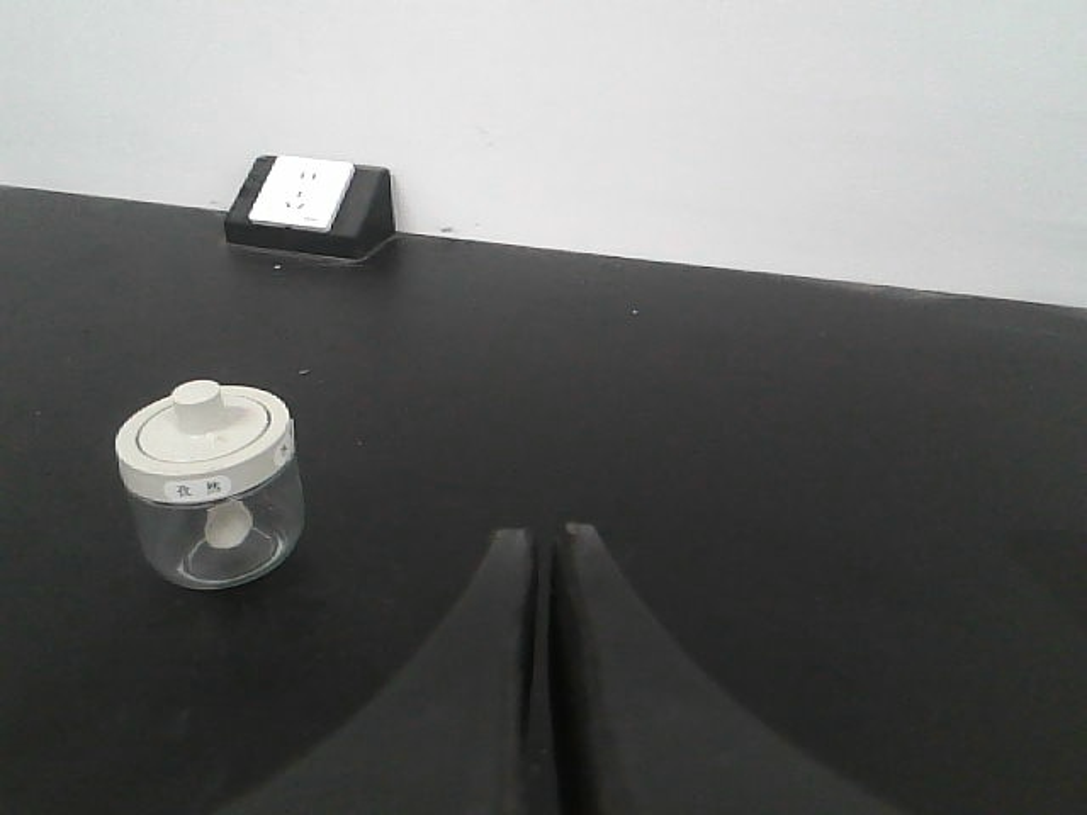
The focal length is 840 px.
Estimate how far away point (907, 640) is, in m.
0.411
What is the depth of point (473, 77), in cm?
79.4
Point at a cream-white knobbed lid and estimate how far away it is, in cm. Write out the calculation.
Location: (213, 440)
Edge pixels: (116, 442), (292, 442)
Size in pixels = 292 - 116 = 176 px
Physical size ≈ 8.1 cm
Distance from the camera = focal length × physical size / size in pixels = 840 × 8.1 / 176 = 38.7 cm
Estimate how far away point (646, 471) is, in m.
0.528
